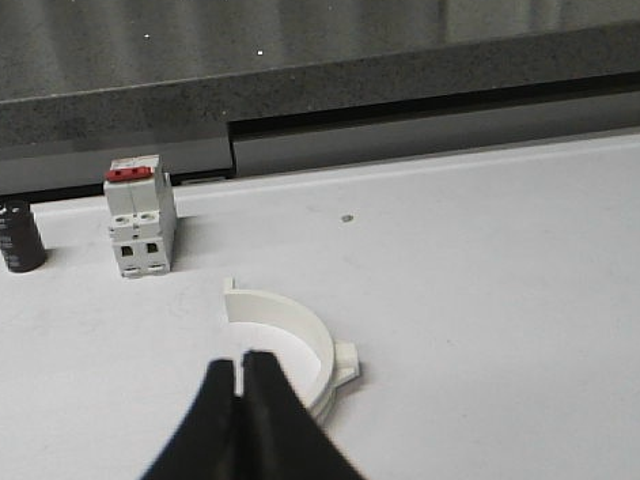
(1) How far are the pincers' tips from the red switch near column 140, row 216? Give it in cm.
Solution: My estimate: 35.0cm.
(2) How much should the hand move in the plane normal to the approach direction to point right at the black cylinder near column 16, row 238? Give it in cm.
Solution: You'd move 16.4cm to the left and 10.8cm down.
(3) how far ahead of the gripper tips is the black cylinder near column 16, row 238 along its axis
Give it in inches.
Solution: 13.8in in the pointing direction.
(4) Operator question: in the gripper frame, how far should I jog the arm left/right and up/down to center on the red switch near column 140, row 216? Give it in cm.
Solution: It's 7.1cm to the left and 8.4cm down.
